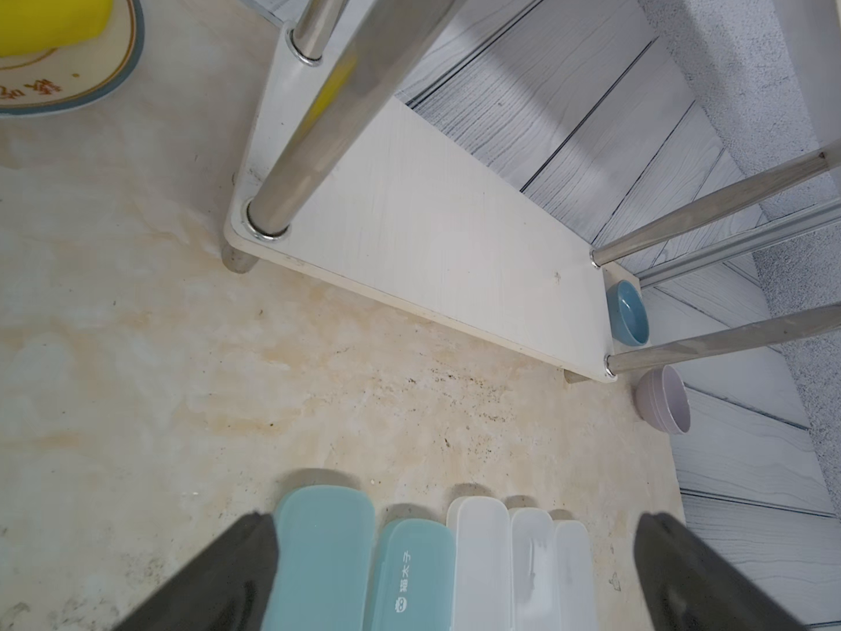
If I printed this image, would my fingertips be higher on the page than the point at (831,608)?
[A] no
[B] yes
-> [B] yes
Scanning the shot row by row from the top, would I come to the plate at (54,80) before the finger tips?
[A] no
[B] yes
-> [B] yes
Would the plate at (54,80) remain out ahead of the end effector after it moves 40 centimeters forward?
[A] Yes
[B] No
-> [B] No
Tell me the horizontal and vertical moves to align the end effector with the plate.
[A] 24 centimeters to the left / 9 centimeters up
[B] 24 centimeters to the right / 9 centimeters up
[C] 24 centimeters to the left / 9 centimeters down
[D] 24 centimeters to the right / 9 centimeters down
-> [A] 24 centimeters to the left / 9 centimeters up
